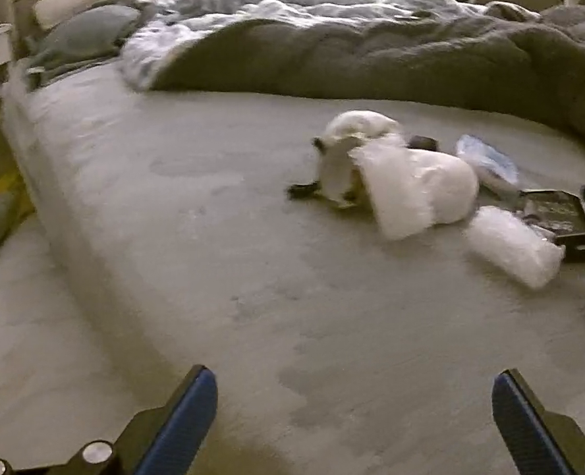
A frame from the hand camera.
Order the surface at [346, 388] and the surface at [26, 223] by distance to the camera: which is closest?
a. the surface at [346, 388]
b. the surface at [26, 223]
a. the surface at [346, 388]
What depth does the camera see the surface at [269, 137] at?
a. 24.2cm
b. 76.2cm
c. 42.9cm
c. 42.9cm
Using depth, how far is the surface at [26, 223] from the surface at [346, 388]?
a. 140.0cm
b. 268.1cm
a. 140.0cm
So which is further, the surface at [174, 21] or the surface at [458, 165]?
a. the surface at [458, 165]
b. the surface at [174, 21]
b. the surface at [174, 21]
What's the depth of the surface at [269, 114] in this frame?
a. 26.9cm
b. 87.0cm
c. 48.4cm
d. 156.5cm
c. 48.4cm
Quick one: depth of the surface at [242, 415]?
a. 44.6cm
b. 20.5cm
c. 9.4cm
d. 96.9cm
b. 20.5cm
